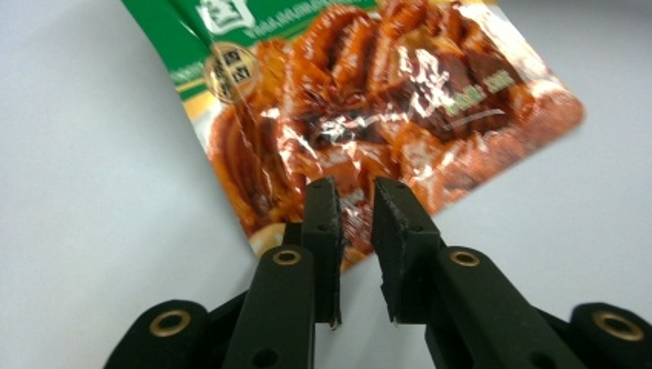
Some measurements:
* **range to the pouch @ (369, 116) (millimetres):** 145
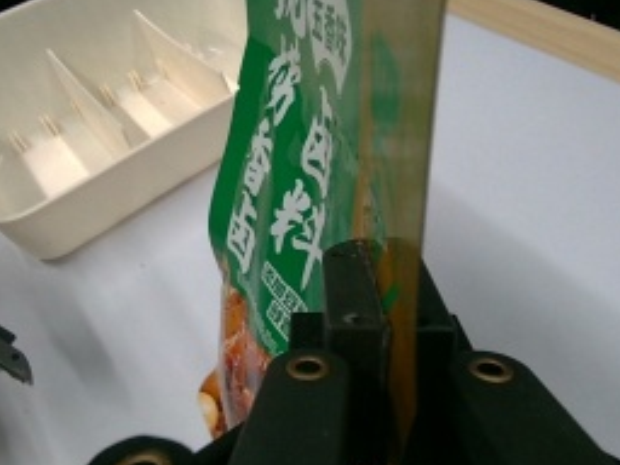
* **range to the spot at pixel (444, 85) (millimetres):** 395
